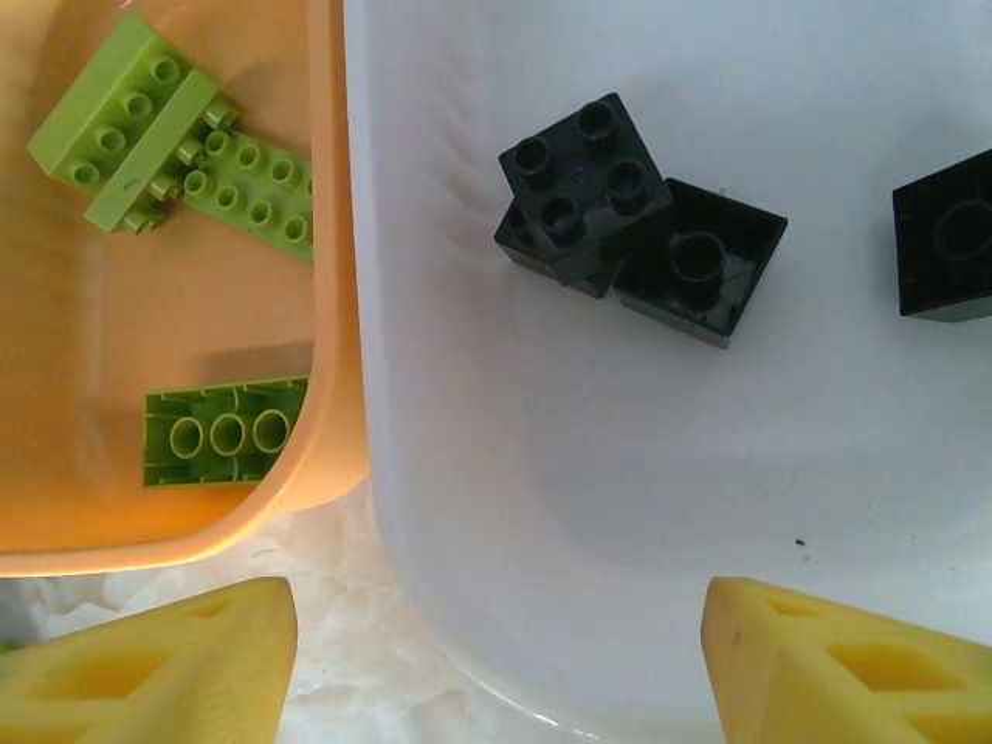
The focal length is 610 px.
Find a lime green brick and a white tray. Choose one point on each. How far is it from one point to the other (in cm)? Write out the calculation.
Lime green brick: at (149, 177), depth: about 20.7 cm
White tray: at (580, 461), depth: about 17.4 cm
Gap across the image: about 17.0 cm
Depth gap = 20.7 - 17.4 = 3.3 cm
Distance = sqrt(gap across the image^2 + depth gap^2) = sqrt(17.0^2 + 3.3^2) = 17.3 cm
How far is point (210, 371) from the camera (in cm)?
21.8
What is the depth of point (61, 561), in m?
0.145
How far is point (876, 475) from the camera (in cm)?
15.1
